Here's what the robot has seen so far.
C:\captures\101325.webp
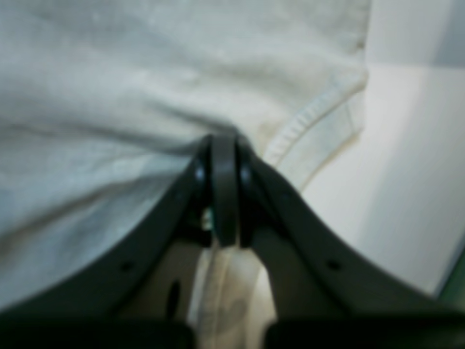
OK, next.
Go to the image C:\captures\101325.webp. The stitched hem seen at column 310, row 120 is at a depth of 0.12 m.
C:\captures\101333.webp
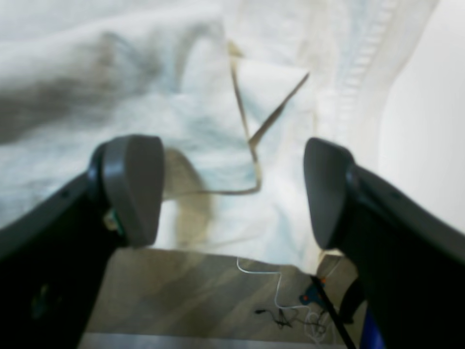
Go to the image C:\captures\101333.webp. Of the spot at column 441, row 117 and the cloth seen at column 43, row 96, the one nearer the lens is the cloth seen at column 43, row 96.
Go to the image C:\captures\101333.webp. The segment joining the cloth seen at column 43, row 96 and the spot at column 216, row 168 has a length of 0.08 m.
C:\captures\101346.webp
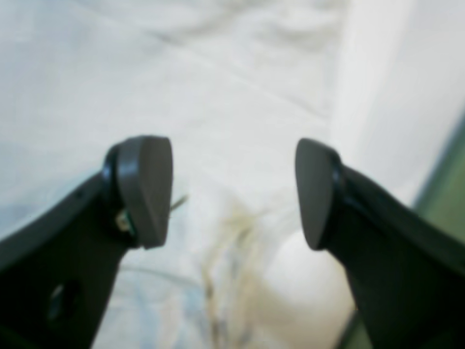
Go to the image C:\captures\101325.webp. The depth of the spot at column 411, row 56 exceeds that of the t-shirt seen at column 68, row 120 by 0.03 m.
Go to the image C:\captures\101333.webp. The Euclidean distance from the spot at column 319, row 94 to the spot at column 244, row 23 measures 0.05 m.
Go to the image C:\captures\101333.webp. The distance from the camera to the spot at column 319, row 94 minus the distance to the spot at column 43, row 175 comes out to 0.03 m.
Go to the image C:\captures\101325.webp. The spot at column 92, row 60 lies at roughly 0.10 m from the camera.
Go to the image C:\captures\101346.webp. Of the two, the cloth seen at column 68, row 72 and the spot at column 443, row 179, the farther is the spot at column 443, row 179.
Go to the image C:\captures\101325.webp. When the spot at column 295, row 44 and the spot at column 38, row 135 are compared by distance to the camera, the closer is the spot at column 38, row 135.
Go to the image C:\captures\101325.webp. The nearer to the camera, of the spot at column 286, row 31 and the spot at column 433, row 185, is the spot at column 286, row 31.
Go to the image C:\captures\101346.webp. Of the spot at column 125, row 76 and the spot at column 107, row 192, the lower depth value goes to the spot at column 107, row 192.
